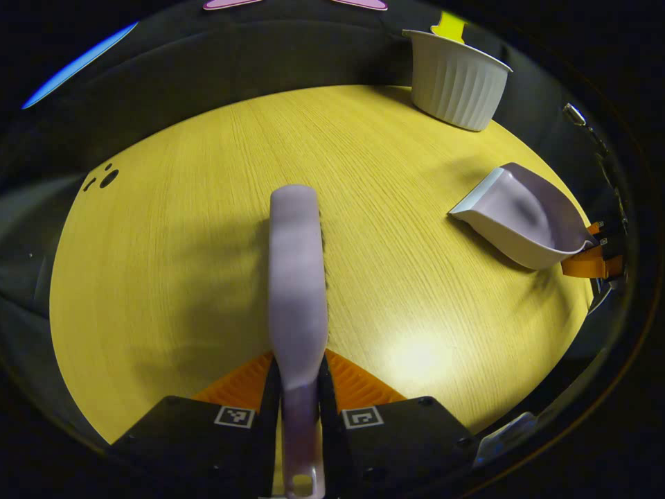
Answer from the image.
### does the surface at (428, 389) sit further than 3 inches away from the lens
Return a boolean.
True

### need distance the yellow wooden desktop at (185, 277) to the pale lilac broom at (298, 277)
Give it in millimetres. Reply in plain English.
The distance separating the yellow wooden desktop at (185, 277) and the pale lilac broom at (298, 277) is roughly 124 millimetres.

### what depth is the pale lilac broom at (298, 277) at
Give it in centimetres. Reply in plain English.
The pale lilac broom at (298, 277) appears at a camera distance of 11.8 centimetres.

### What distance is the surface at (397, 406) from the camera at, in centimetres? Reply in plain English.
From the lens, the surface at (397, 406) is about 6.9 centimetres away.

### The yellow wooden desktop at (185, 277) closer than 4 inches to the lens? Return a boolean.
False

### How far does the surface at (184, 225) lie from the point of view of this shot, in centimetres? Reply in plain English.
The estimated depth of the surface at (184, 225) from the camera is 19.1 centimetres.

